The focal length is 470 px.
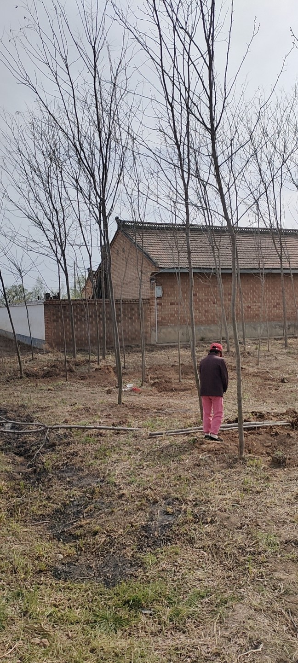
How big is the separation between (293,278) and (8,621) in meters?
21.8

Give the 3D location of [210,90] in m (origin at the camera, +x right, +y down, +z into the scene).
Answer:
(0.61, -2.41, 4.73)

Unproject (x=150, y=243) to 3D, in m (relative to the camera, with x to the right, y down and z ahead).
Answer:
(0.07, -3.91, 20.98)

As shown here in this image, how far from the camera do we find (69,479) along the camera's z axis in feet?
16.7

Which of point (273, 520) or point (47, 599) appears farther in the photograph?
point (273, 520)

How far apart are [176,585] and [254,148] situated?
26.9 ft

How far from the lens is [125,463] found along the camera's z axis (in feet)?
17.3

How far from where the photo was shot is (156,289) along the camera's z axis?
62.6 feet

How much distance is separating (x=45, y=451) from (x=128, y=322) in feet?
40.8

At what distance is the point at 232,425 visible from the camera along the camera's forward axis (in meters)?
6.22

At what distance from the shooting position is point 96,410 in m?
8.03

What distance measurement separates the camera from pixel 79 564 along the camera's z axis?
3494 millimetres

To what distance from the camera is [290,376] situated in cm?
1098

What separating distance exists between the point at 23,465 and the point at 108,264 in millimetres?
3888

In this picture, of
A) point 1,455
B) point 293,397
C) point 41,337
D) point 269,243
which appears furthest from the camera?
point 269,243

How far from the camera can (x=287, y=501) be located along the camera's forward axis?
13.2ft

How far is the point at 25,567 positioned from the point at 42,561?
0.48 ft

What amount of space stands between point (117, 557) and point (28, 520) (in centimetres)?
111

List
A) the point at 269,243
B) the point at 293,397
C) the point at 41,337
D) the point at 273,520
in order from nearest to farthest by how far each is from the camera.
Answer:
the point at 273,520 → the point at 293,397 → the point at 41,337 → the point at 269,243

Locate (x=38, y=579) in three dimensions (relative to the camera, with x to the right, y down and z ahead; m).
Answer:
(-0.77, 1.73, 3.30)

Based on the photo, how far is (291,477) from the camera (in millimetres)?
4520

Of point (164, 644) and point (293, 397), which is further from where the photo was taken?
point (293, 397)

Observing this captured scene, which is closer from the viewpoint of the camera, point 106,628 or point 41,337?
point 106,628
